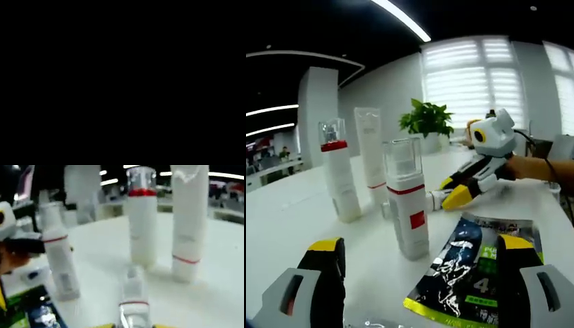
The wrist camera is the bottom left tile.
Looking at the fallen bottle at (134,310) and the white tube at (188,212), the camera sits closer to the fallen bottle.
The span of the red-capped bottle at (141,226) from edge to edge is 4.5 cm.
